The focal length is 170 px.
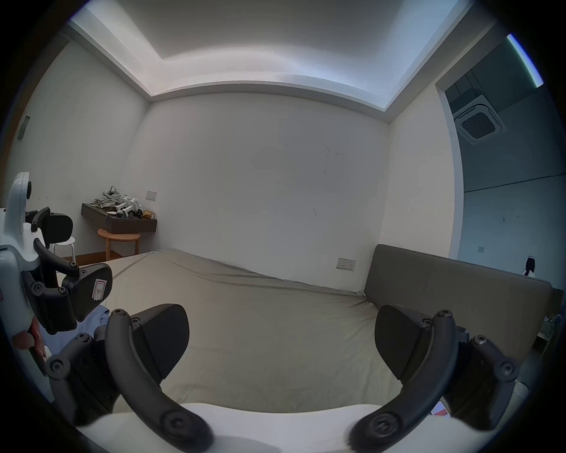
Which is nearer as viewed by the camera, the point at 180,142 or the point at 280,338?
the point at 280,338

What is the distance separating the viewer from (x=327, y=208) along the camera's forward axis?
145.2 cm

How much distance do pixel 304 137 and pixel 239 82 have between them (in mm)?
971

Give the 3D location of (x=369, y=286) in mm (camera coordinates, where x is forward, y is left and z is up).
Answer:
(1319, -780, -542)

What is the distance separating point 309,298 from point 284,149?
51.30 inches

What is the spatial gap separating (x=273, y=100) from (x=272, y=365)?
6.893ft

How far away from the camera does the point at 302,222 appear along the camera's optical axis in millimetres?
1460

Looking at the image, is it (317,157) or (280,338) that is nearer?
(280,338)

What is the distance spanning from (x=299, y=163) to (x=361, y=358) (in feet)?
4.91

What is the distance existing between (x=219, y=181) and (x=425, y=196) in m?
1.73

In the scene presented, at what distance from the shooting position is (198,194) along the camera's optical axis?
1.49 m

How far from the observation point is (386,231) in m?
1.35

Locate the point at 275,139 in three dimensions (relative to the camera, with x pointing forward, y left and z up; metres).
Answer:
(1.459, 0.074, 0.841)

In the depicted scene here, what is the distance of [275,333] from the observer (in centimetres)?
67.0

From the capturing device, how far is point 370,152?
4.701ft

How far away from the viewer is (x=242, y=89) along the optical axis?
4.614 ft

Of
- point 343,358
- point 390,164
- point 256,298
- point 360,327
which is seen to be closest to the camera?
point 343,358

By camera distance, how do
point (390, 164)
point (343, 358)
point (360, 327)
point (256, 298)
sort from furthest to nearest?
point (390, 164) > point (256, 298) > point (360, 327) > point (343, 358)

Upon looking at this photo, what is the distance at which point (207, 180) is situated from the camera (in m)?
1.48

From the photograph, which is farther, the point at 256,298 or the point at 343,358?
the point at 256,298

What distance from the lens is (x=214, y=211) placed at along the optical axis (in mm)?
1482

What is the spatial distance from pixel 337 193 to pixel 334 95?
40.77 inches

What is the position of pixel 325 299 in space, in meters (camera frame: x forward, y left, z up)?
(1.177, -0.322, -0.554)
